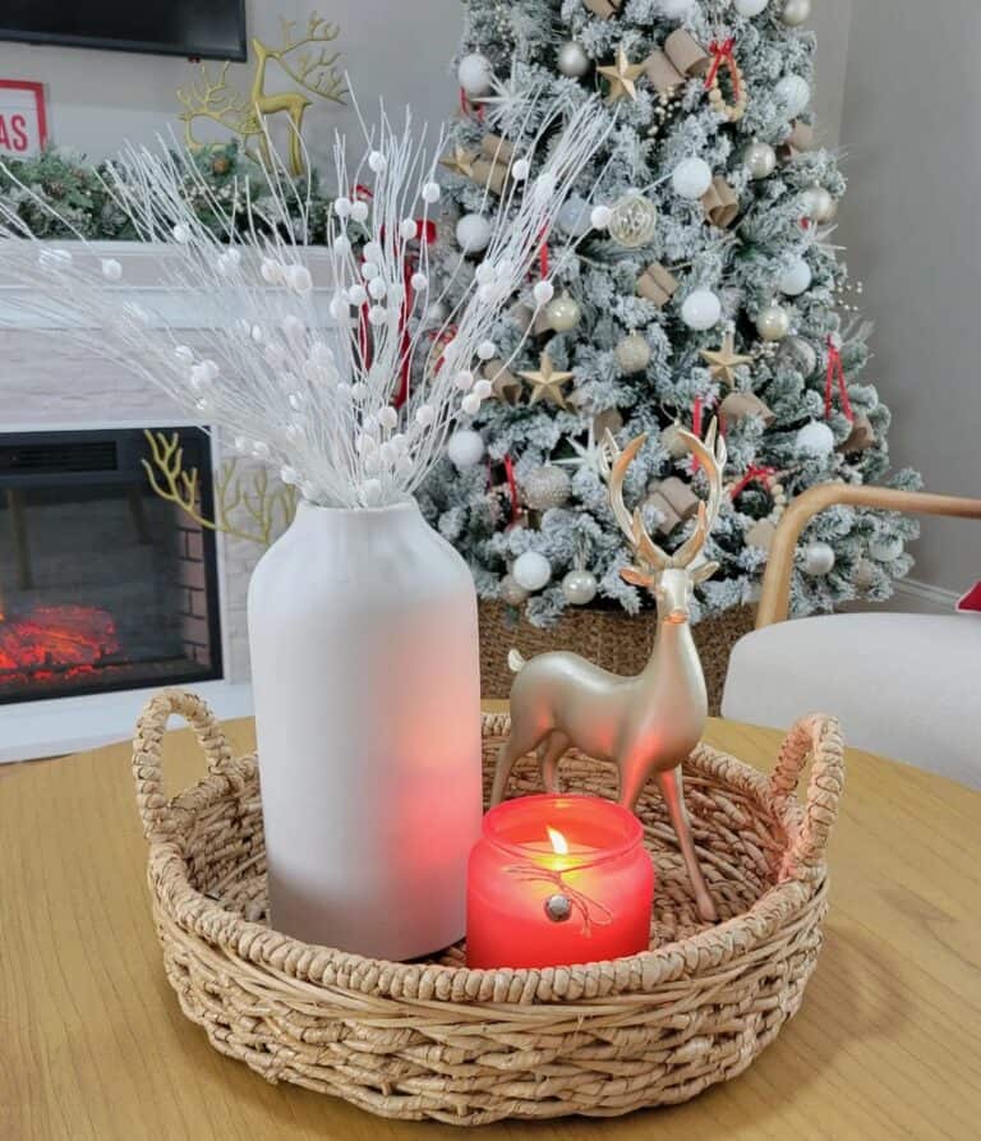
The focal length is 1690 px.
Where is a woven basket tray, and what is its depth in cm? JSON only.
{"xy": [501, 1013], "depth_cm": 83.8}
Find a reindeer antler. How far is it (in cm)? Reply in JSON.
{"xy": [623, 511], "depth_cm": 98.8}
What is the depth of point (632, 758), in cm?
99.5
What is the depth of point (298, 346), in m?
0.960
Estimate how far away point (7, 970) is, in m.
0.990
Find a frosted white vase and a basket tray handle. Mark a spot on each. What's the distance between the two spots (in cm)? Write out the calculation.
Frosted white vase: pixel (368, 731), depth ≈ 95.7 cm
Basket tray handle: pixel (819, 791), depth ≈ 94.4 cm
Offset across the image ≈ 25.5 cm
Depth offset = 95.7 - 94.4 = 1.3 cm
Distance = sqrt(offset across the image^2 + depth offset^2) = sqrt(25.5^2 + 1.3^2) = 25.5 cm
